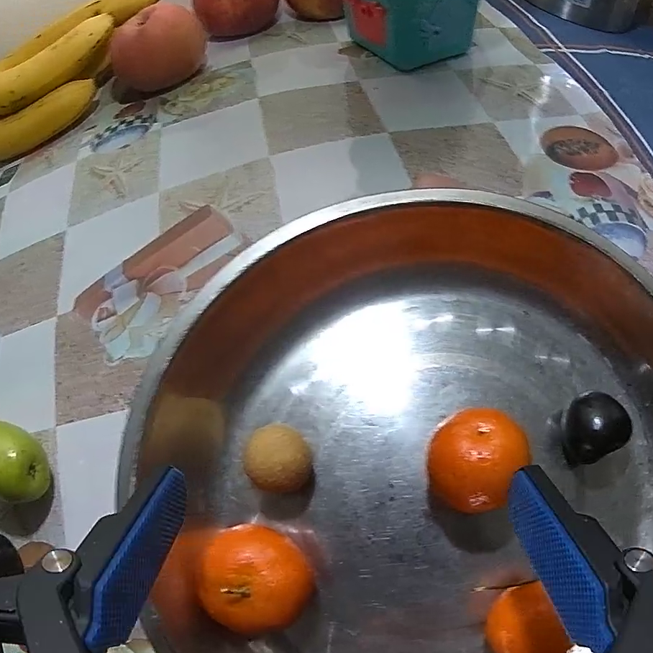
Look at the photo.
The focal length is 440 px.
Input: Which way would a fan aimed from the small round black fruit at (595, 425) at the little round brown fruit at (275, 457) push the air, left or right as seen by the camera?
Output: left
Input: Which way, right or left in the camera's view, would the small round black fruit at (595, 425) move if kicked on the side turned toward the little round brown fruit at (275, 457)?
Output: right
